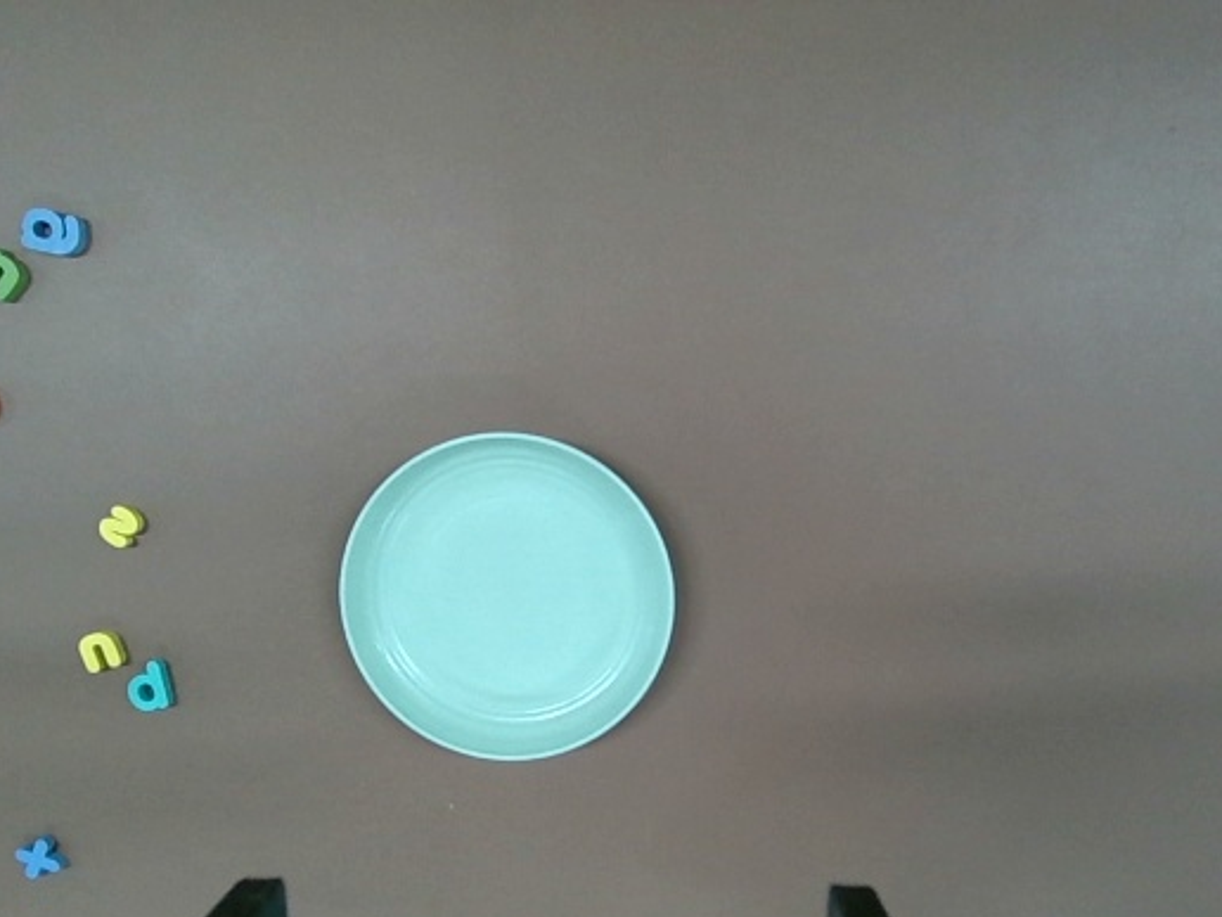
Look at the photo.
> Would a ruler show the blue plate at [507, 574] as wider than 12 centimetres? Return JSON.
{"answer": true}
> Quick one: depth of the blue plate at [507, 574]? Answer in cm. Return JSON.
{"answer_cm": 55.9}
